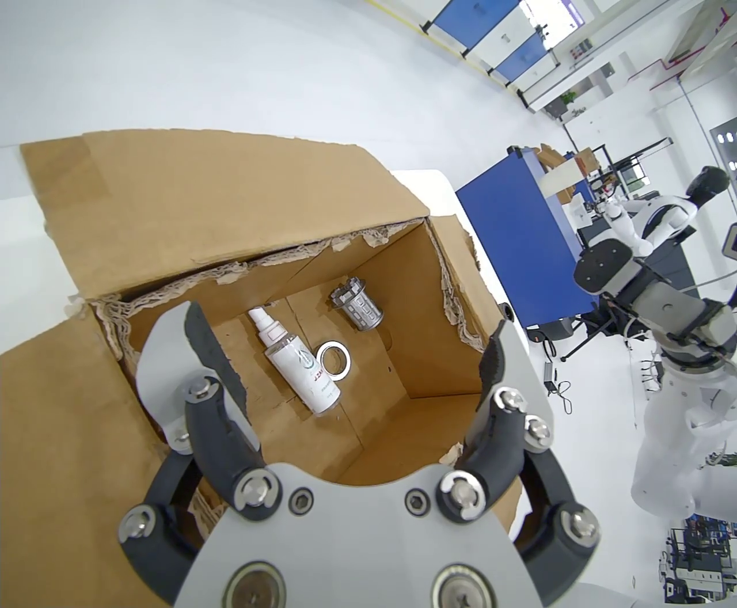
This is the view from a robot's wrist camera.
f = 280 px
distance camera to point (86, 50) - 869 mm
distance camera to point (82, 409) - 101 mm
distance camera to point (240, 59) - 1338 mm
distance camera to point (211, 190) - 166 mm
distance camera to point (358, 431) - 353 mm
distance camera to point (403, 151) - 2132 mm
